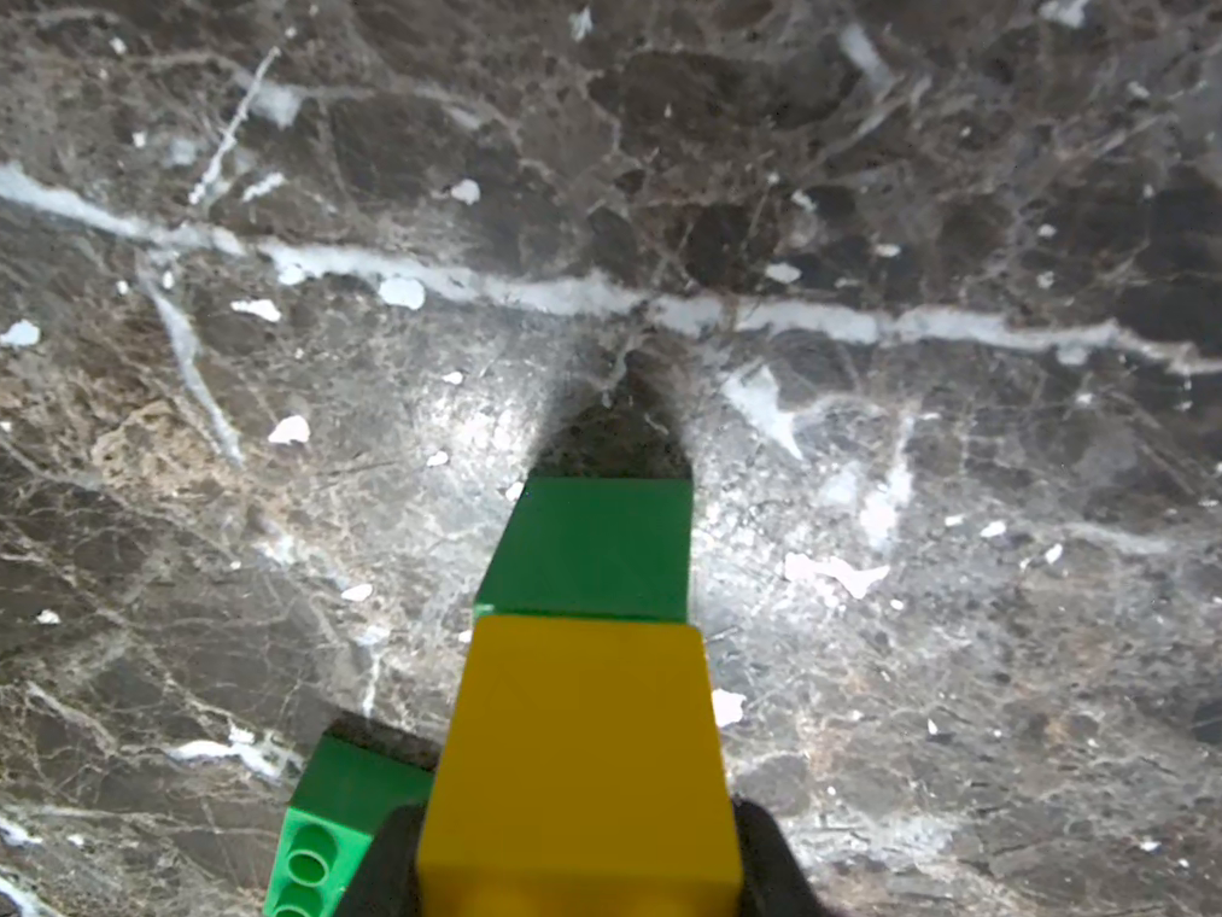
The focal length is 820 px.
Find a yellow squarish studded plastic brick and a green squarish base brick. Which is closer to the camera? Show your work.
Yellow squarish studded plastic brick: pixel (582, 745), depth: about 9.2 cm
Green squarish base brick: pixel (588, 552), depth: about 13.3 cm
Depths: 9.2 < 13.3
Closer: yellow squarish studded plastic brick
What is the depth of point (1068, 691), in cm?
15.7
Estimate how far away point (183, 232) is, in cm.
14.6
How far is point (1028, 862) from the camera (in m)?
0.17
